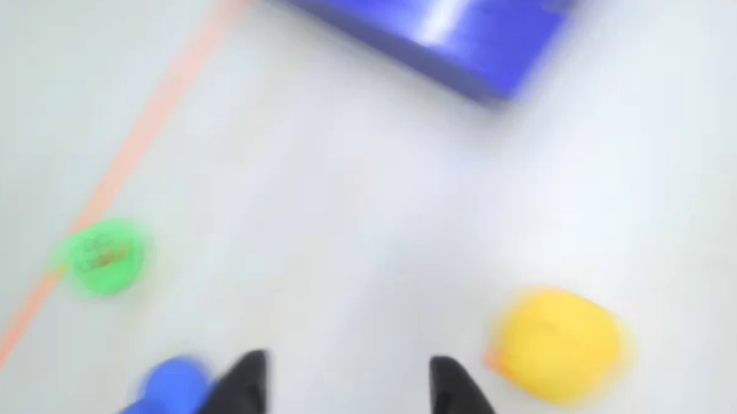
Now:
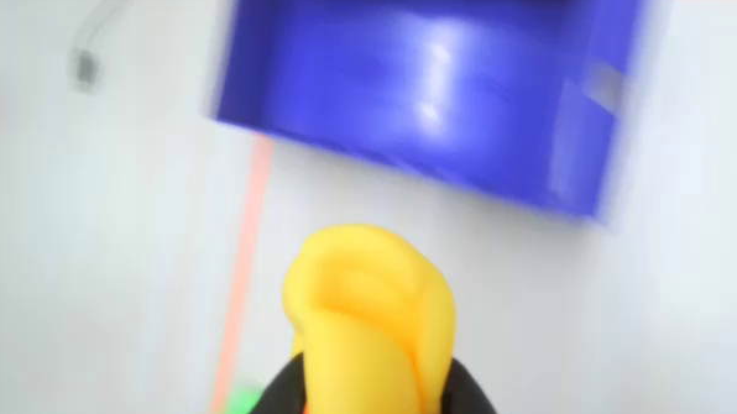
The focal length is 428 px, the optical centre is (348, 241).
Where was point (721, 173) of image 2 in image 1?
[598, 155]
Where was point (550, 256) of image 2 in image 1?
[452, 189]
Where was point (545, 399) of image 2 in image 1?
[409, 299]
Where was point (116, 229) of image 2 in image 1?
[68, 73]
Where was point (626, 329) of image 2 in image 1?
[488, 256]
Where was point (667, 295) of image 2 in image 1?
[527, 236]
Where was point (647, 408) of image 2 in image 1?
[484, 318]
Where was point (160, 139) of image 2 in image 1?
[143, 1]
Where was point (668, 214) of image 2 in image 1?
[549, 176]
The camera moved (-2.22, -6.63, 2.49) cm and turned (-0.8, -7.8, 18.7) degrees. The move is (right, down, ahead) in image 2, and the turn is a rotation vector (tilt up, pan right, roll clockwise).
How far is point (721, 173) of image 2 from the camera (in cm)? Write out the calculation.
Same point in image 1: (598, 155)
Lens distortion: small
With the camera's turn undone = (598, 155) rotated by (0.8, 7.8, -18.7) degrees = (636, 48)
Parallax in y = 48 - 173 = -125 px
Pixels from centre = 48 - 241 = -193 px
Depth = (focal length × move down - pixels from centre × move ahead) / parallax = (428 × (-6.63) - (-193) × 2.49) / (-125) = (-2837.64 - (-480.57)) / (-125) = -2357.07 / (-125) = 18.9 cm
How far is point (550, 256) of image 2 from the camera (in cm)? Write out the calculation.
Same point in image 1: (452, 189)
Lens distortion: small
With the camera's turn undone = (452, 189) rotated by (0.8, 7.8, -18.7) degrees = (491, 139)
Parallax in y = 139 - 256 = -117 px
Pixels from centre = 139 - 241 = -102 px
Depth = (focal length × move down - pixels from centre × move ahead) / parallax = (428 × (-6.63) - (-102) × 2.49) / (-117) = (-2837.64 - (-253.98)) / (-117) = -2583.66 / (-117) = 22.1 cm
